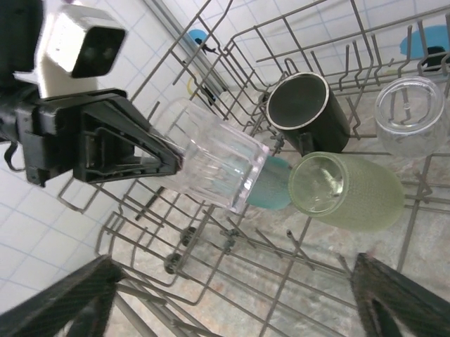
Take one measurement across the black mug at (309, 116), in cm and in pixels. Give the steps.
True span: about 7.8 cm
Endpoints: (280, 132), (338, 102)
Span in pixels = sqrt((338 - 280)^2 + (132 - 102)^2) = 65 px
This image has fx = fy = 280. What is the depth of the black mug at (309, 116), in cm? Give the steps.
Depth = focal length * true span / span in pixels = 280 * 7.8 / 65 = 33.6 cm
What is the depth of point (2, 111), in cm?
21.4
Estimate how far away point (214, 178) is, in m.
0.218
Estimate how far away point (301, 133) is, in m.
0.316
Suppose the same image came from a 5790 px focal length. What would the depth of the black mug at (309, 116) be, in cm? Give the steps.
Depth = focal length * true span / span in pixels = 5790 * 7.8 / 65 = 694.8 cm
